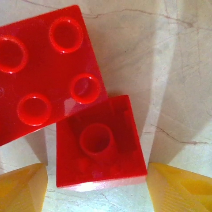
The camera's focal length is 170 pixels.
I need to know whether the larger red brick at (21, 84) is less than 16cm from the hand's fingertips.

Yes

on the wrist cam picture how far up or down is the small upturned red brick at (98, 141) from where the fingers aim

Nudge it 3.1cm up.

